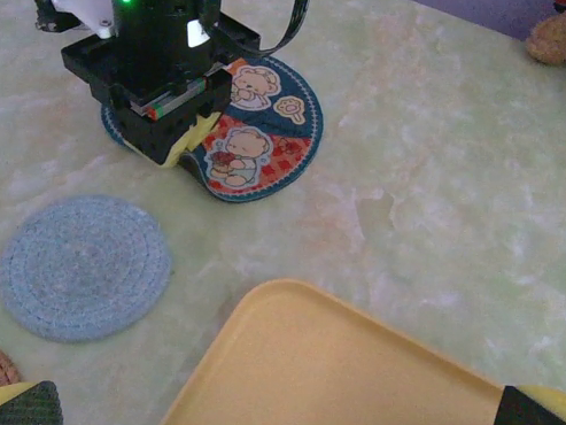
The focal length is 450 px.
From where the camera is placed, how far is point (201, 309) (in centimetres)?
28.4

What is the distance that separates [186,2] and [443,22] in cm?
35.0

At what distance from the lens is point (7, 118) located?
0.35 meters

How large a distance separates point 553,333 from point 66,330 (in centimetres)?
31.4

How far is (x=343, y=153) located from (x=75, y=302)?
22.8 centimetres

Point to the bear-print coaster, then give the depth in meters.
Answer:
(271,134), 0.370 meters

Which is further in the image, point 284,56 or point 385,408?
point 284,56

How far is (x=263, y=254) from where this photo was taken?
311 mm

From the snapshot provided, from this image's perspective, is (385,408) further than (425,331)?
No

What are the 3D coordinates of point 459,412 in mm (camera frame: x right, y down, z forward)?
(104, 118, 261)

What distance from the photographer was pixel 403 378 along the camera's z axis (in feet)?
0.88

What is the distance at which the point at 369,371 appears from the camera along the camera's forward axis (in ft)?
0.88

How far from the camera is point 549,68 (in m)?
0.46

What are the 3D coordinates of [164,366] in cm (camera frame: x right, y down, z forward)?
(-7.1, 9.2, 26.2)

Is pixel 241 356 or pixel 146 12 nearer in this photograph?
pixel 146 12

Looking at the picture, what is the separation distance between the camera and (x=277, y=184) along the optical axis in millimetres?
343

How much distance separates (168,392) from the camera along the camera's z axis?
0.835ft

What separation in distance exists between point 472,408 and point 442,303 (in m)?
0.07
